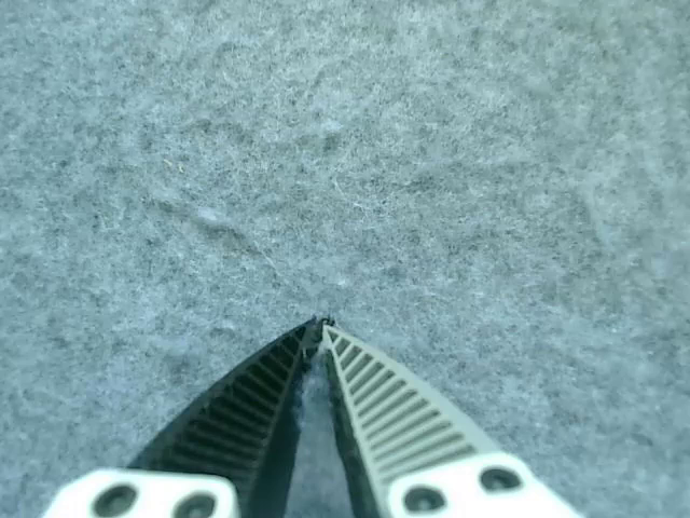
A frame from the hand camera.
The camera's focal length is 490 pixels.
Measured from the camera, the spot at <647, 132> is 5.3 in away.
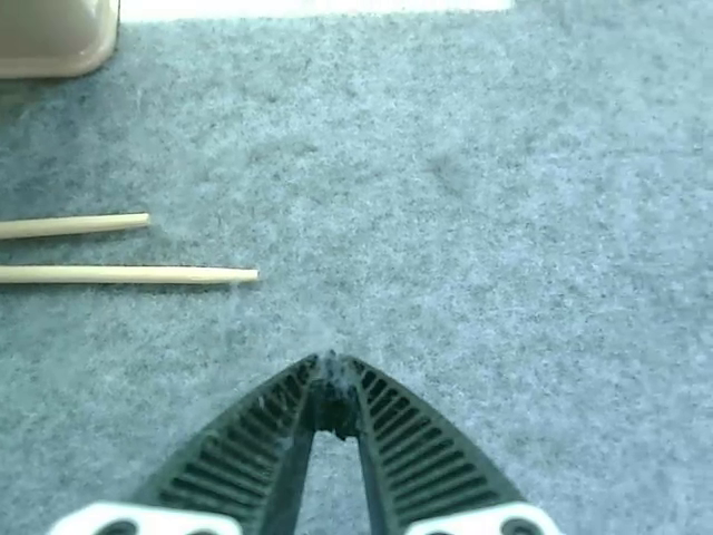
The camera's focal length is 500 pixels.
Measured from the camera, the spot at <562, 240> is 7.6 in away.
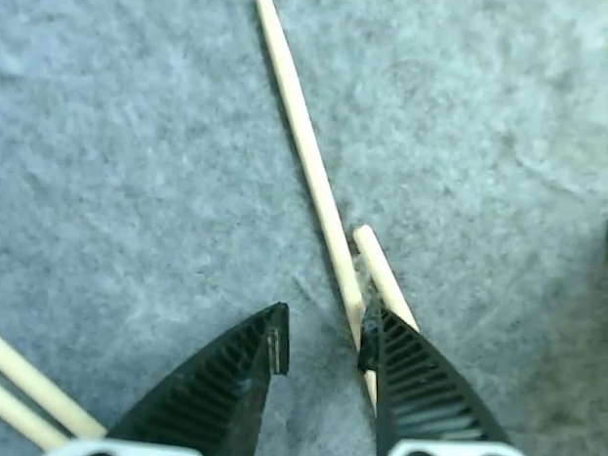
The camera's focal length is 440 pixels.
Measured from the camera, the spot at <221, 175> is 4.9 in away.
